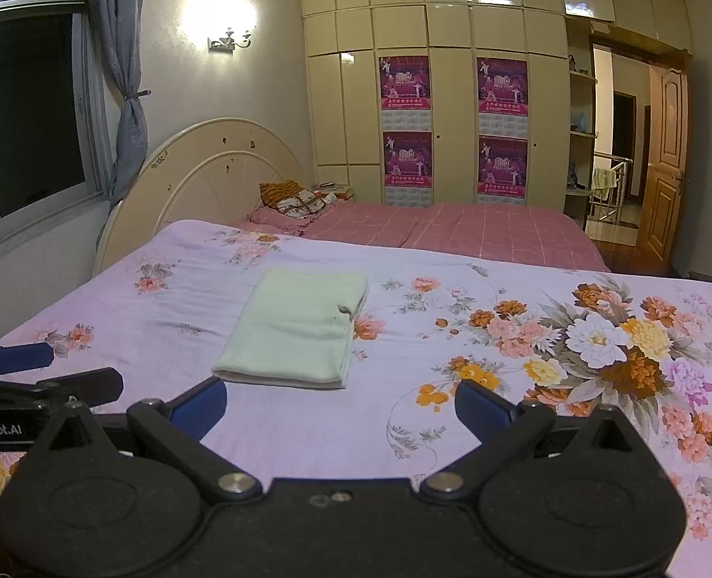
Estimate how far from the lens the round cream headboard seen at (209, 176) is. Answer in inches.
It's about 65.8 inches away.
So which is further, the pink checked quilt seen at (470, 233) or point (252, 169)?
That's point (252, 169).
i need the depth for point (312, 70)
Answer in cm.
254.5 centimetres or so.
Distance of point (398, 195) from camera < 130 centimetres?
no
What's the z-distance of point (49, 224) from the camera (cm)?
That's 92.7 centimetres.
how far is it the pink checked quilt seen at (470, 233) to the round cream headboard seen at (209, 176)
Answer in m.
It comes to 1.374 metres.
